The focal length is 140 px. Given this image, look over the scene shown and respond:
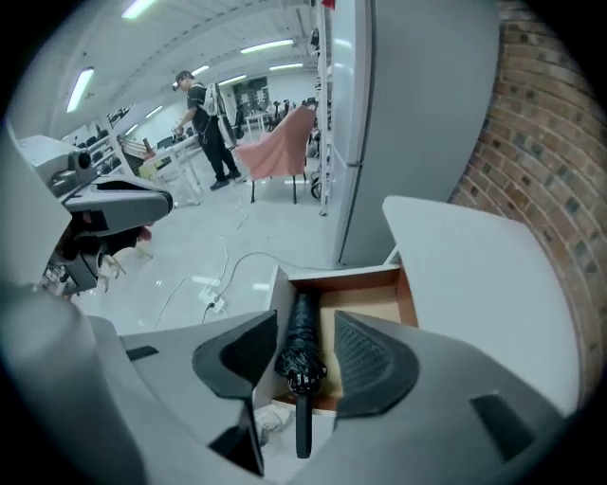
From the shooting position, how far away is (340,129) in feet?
1.56

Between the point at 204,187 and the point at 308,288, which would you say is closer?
the point at 308,288

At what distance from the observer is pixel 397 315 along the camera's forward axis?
29.9 centimetres

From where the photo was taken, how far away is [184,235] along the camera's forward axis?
125.0 centimetres

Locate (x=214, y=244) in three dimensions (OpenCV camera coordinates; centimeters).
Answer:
(-79.7, 3.3, 114.2)

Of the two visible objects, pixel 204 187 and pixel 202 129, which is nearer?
pixel 202 129

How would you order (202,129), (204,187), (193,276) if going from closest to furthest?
1. (193,276)
2. (202,129)
3. (204,187)

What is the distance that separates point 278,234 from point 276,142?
0.77 metres

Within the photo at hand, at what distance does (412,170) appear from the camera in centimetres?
43.6

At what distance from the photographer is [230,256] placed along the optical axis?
41.65 inches

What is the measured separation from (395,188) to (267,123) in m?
5.54

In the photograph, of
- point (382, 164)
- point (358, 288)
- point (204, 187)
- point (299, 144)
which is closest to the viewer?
point (358, 288)

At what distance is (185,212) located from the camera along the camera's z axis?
152.1cm

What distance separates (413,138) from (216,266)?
4.417 feet

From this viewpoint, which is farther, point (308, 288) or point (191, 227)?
point (191, 227)

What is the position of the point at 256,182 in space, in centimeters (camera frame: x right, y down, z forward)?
(-66.0, -80.2, 181.0)

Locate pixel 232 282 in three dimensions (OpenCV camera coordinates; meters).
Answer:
(-0.502, 0.290, 0.913)

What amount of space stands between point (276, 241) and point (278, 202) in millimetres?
535

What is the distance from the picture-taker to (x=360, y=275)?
31.8 cm

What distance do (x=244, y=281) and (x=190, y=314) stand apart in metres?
0.46

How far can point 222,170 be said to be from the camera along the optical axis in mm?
1790

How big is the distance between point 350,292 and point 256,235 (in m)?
0.99

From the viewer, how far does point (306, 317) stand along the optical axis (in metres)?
0.31
